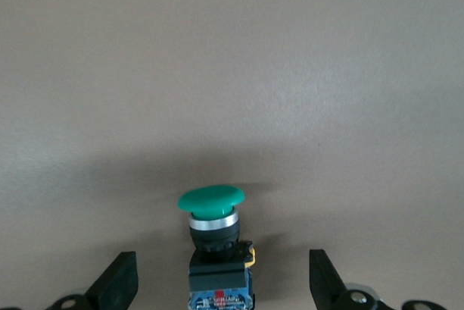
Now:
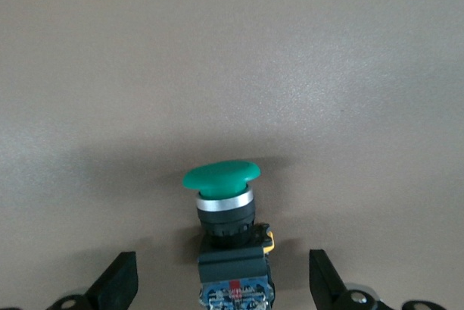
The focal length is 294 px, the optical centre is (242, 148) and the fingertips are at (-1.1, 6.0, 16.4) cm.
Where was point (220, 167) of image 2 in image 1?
[210, 192]
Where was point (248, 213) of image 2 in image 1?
[233, 232]
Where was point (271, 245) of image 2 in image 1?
[252, 260]
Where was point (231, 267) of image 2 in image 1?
[216, 279]
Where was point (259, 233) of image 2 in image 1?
[242, 250]
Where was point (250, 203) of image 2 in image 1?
[235, 224]
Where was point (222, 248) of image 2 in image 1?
[209, 262]
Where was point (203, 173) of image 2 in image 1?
[195, 197]
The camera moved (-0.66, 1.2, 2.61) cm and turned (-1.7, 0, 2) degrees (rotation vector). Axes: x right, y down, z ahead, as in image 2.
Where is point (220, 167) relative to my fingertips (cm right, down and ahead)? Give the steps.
Match in image 1: (210, 192)
Lens distortion: small
With the camera's turn undone = (210, 192) rotated by (1.7, 0, -2) degrees = (212, 184)
Shift in y = 184 − 167 = 17 px
Pixels from centre = 184 − 148 = 36 px
Depth = (focal length × move down − pixels from centre × move ahead) ÷ shift = (294 × 1.2 − 36 × 2.61) ÷ 17 = (352.8 − 93.96) ÷ 17 = 258.84 ÷ 17 = 15.2 cm
Right of the camera = (x − centre x) × depth ÷ focal length = (220 − 242) × 15.2 ÷ 294 = -1.1 cm
Down from the camera = (y − centre y) × depth ÷ focal length = (167 − 148) × 15.2 ÷ 294 = 1.0 cm
From the fingertips = (right, down, depth) − fingertips = (-1.1, 1.0, 15.2) − (-1.1, 6.0, 16.4) = (0.0, -5.0, -1.2) cm
Between the fingers? no
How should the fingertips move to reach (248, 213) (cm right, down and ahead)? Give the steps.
Match in image 1: (233, 232)
Lens distortion: small
With the camera's turn undone = (233, 232) rotated by (1.7, 0, -2) degrees = (236, 223)
Shift in x = 236 − 248 = -12 px
Pixels from centre = 236 − 242 = -6 px
Depth = (focal length × move right − pixels from centre × move ahead) ÷ shift = (294 × (-0.66) − (-6) × 2.61) ÷ (-12) = (-194.04 − (-15.66)) ÷ (-12) = -178.38 ÷ (-12) = 14.9 cm
Right of the camera = (x − centre x) × depth ÷ focal length = (248 − 242) × 14.9 ÷ 294 = 0.3 cm
Down from the camera = (y − centre y) × depth ÷ focal length = (213 − 148) × 14.9 ÷ 294 = 3.3 cm
From the fingertips = (right, down, depth) − fingertips = (0.3, 3.3, 14.9) − (-1.1, 6.0, 16.4) = (1.4, -2.7, -1.5) cm
Between the fingers? no
